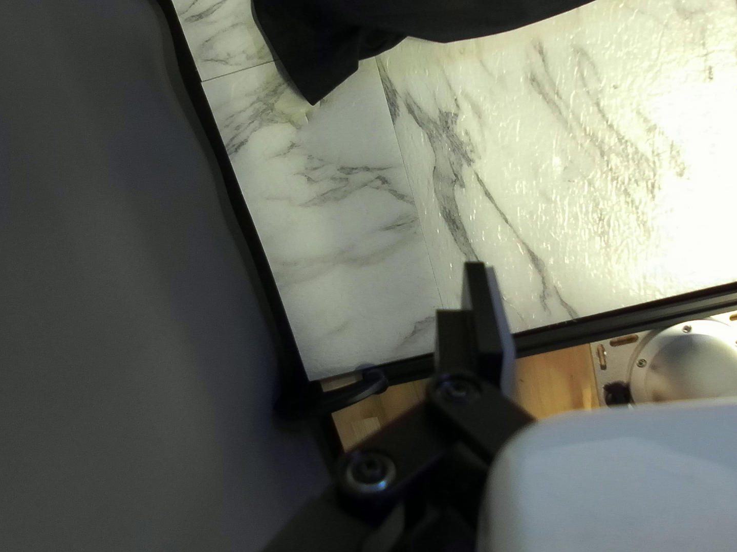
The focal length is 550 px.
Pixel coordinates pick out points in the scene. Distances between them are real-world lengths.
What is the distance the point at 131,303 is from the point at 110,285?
21 mm

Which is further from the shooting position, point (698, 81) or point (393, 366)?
point (393, 366)

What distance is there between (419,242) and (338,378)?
0.172 metres

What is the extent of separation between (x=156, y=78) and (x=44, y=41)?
0.113 m

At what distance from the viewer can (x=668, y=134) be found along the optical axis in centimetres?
48.5

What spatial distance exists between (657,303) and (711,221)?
92mm

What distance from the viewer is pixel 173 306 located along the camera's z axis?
0.438 meters

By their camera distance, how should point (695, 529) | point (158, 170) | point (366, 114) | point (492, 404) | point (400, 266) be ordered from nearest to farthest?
1. point (695, 529)
2. point (492, 404)
3. point (158, 170)
4. point (366, 114)
5. point (400, 266)

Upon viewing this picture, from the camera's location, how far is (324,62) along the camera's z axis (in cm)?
48.1

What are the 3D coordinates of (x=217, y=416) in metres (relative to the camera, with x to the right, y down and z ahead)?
(-0.121, 0.115, 0.465)

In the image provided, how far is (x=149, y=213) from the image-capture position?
17.02 inches

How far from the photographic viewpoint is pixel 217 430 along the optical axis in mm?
461

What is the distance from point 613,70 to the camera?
1.558 feet

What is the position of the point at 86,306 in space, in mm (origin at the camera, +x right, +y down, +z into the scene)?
(-169, 19, 355)

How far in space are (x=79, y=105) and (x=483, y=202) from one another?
0.328 metres

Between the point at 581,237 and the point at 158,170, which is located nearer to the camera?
the point at 158,170

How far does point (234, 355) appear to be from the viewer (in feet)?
1.665

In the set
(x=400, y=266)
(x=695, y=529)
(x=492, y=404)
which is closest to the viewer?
(x=695, y=529)

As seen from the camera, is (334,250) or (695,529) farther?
(334,250)

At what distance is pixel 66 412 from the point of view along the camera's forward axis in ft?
1.064

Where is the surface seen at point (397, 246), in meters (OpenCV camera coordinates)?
(0.029, -0.028, 0.544)

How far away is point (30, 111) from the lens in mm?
348

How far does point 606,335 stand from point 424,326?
0.598ft
